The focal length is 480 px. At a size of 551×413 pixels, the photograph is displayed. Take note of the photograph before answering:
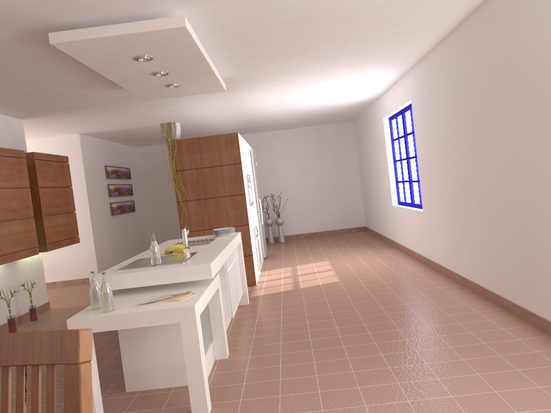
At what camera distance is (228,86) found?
18.6 feet

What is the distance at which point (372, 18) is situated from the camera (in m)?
3.81

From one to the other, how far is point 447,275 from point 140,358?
3624mm

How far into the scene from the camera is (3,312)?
5312mm

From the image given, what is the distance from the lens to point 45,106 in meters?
5.58

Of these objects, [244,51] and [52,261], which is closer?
[244,51]

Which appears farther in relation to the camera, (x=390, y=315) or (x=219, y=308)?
(x=390, y=315)

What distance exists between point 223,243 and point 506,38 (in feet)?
9.16

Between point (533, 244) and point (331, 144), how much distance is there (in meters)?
7.57

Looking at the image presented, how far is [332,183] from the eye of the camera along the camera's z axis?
10.8 m

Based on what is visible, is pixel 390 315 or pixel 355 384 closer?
pixel 355 384

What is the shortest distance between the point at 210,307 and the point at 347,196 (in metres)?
7.62

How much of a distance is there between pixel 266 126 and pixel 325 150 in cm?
171

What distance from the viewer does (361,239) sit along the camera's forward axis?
946cm

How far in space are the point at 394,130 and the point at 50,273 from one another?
619 centimetres

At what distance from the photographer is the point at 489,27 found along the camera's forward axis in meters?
3.72

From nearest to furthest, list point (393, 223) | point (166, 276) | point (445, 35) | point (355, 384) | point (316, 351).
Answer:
point (355, 384), point (166, 276), point (316, 351), point (445, 35), point (393, 223)

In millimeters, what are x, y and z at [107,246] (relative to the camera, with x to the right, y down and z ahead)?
(-3005, 716, 8528)

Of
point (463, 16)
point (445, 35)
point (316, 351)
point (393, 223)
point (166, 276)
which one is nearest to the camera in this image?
point (166, 276)

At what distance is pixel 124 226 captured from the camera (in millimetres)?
9542

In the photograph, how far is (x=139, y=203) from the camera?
10666 millimetres

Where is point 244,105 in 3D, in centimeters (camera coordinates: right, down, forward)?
(-47, -150, 709)

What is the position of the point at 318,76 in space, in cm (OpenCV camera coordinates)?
(51, -155, 568)
